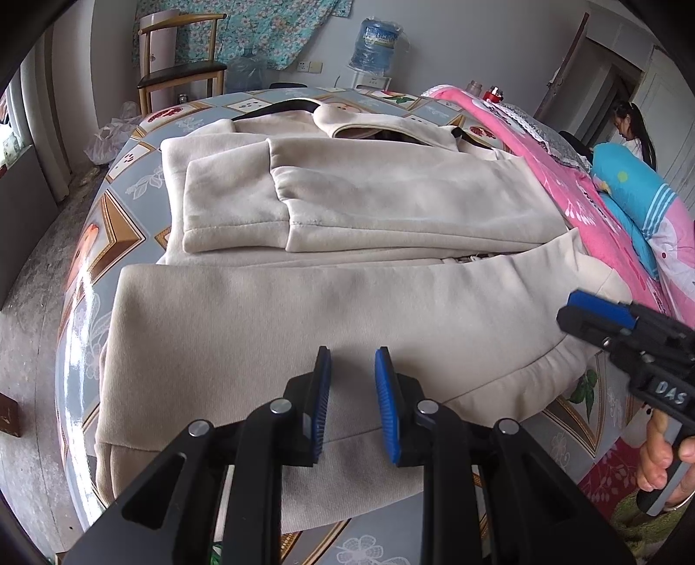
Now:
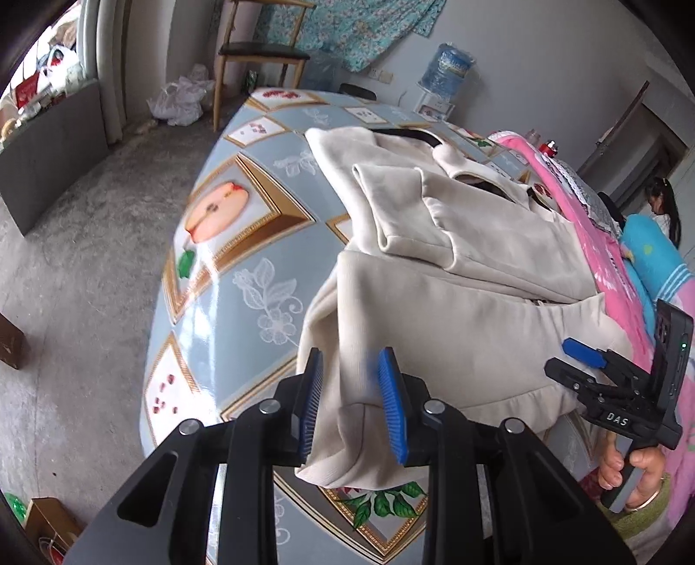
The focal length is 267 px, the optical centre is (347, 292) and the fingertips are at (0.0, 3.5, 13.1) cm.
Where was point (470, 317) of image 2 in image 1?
[312, 306]
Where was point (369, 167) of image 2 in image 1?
[203, 159]
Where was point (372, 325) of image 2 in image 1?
[133, 350]
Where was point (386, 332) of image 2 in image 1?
[158, 355]
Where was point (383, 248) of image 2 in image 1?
[184, 249]
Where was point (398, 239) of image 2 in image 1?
[193, 233]
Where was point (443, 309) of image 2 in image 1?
[255, 306]
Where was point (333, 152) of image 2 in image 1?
[178, 157]
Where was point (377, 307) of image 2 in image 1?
[146, 326]
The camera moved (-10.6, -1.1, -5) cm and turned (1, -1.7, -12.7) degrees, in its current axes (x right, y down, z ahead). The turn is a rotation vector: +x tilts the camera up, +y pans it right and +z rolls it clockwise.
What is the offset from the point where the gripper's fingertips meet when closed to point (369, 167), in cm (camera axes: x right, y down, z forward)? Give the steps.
Same point in image 1: (203, 159)
Lens distortion: too large to triangulate
Depth by eye ≈ 22.8 cm
Right of the camera ≈ 2.1 cm
Down from the camera ≈ -11.6 cm
Offset = (right, down, depth) - fingertips = (2.1, -11.6, 22.8) - (0.0, 3.5, 13.1) = (2.1, -15.1, 9.7) cm
If I closed now, would that point be between the fingertips? no
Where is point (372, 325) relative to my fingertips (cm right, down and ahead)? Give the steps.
Same point in image 1: (133, 350)
Lens distortion: too large to triangulate
Depth by eye ≈ 13.9 cm
Right of the camera = (x - centre x) × depth / focal length = (372 - 347) × 13.9 / 267 = 1.3 cm
Down from the camera = (y - centre y) × depth / focal length = (325 - 292) × 13.9 / 267 = 1.7 cm
Offset = (right, down, depth) - fingertips = (1.3, 1.7, 13.9) - (0.0, 3.5, 13.1) = (1.3, -1.8, 0.8) cm
If I closed now, would that point be between the fingertips? maybe
